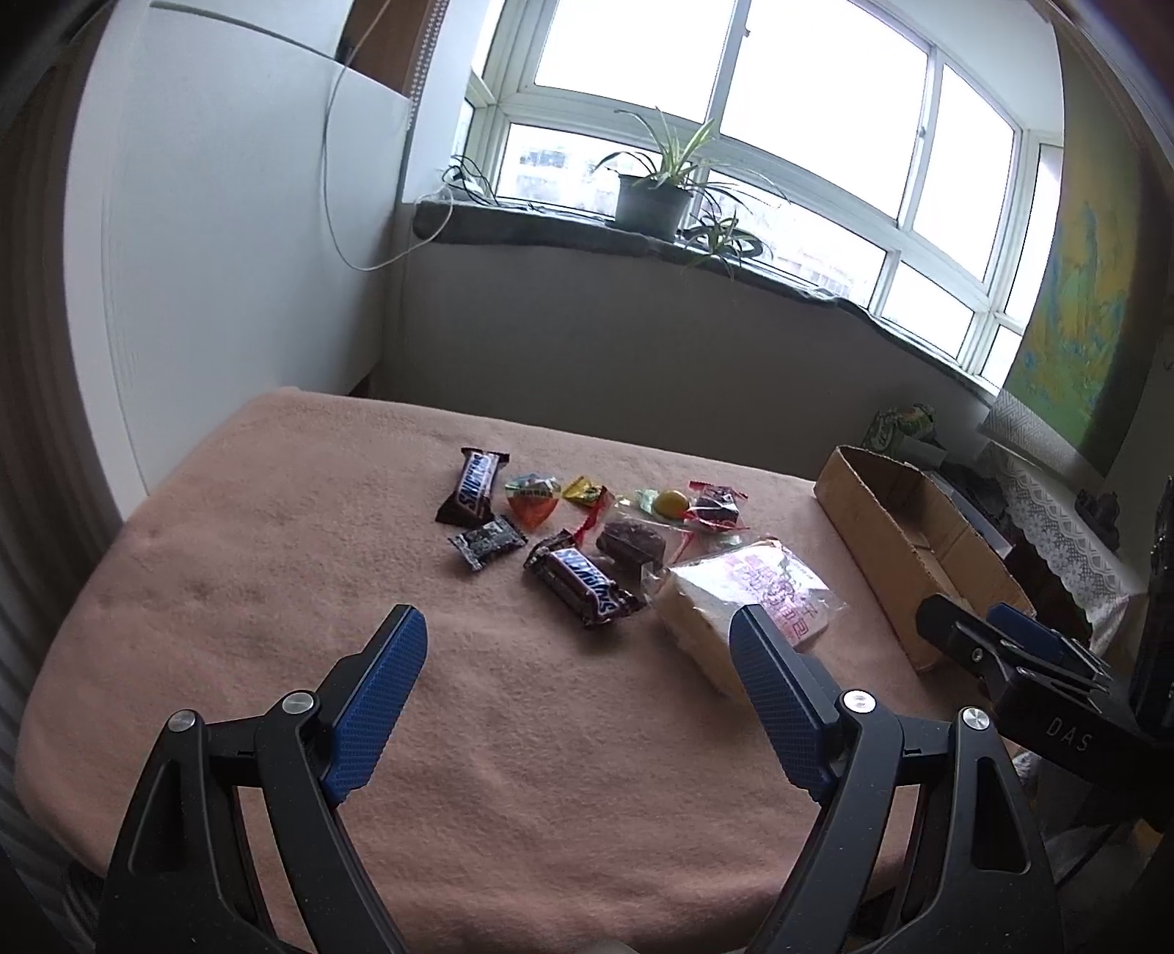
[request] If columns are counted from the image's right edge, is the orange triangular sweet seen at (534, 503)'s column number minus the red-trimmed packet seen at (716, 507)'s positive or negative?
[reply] positive
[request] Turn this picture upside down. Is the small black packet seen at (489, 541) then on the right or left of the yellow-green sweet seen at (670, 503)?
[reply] right
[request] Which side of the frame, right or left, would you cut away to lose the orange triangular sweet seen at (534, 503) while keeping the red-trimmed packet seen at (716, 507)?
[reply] left
